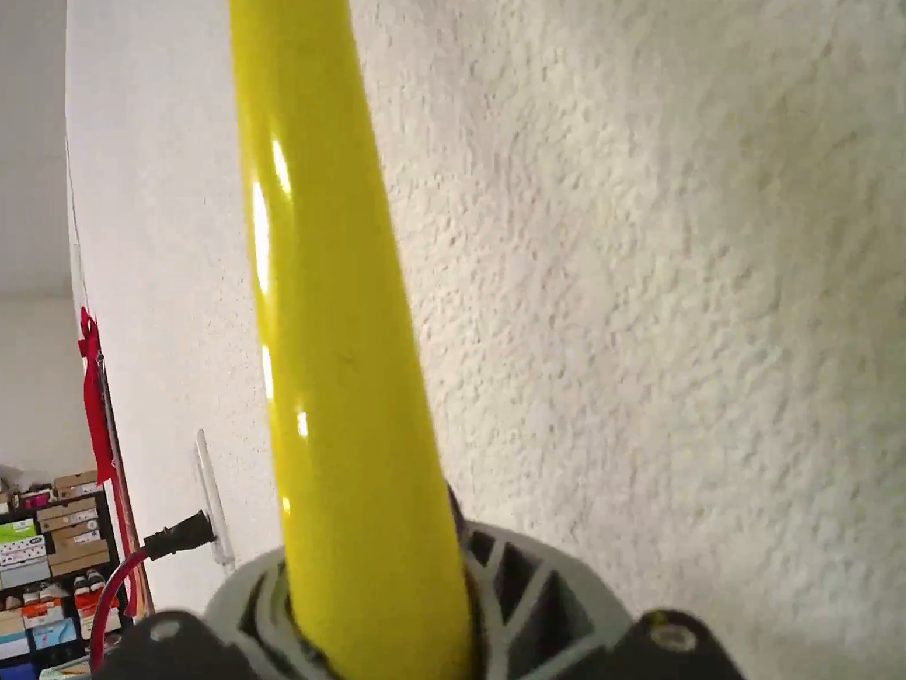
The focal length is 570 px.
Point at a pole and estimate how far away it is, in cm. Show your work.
Pixel: (319, 279)
Endpoints: (255, 301), (401, 271)
Apparent size = sqrt((401 - 255)^2 + (301 - 271)^2) = 149 px
Real size: about 2.2 cm
Distance from the camera = focal length * real size / apparent size = 570 * 2.2 / 149 = 8.4 cm
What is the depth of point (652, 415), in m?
0.113
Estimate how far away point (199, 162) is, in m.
0.383
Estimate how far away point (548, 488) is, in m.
0.141
